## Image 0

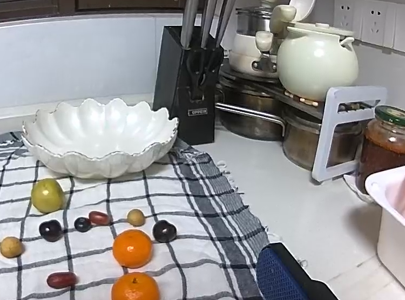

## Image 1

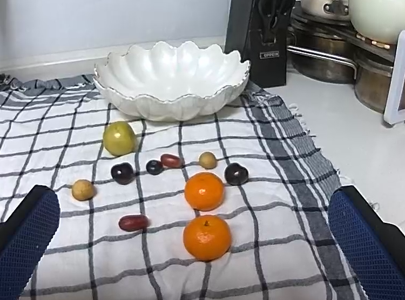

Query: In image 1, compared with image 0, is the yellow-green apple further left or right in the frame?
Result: right
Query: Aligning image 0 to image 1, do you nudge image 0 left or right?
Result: right
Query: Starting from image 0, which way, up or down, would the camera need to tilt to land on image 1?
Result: down
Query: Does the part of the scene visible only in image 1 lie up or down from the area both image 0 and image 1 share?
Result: down
